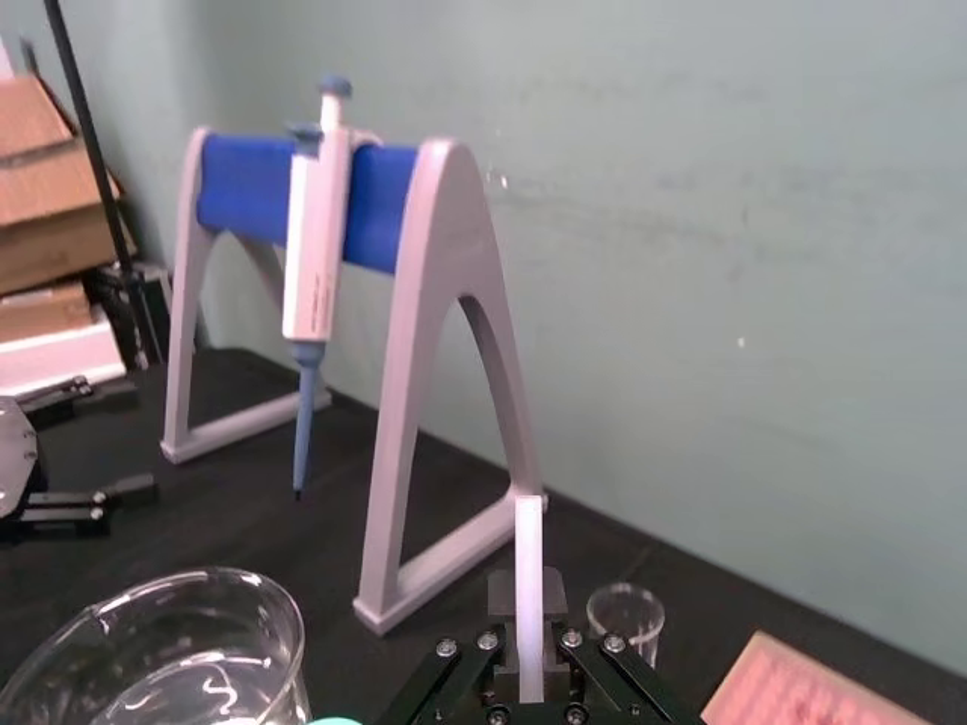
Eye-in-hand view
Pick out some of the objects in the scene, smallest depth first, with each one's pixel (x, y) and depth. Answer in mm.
1. small clear glass beaker: [209, 645]; 245 mm
2. small clear glass beaker: [627, 610]; 325 mm
3. cardboard box: [58, 308]; 1437 mm
4. cardboard box: [53, 221]; 1458 mm

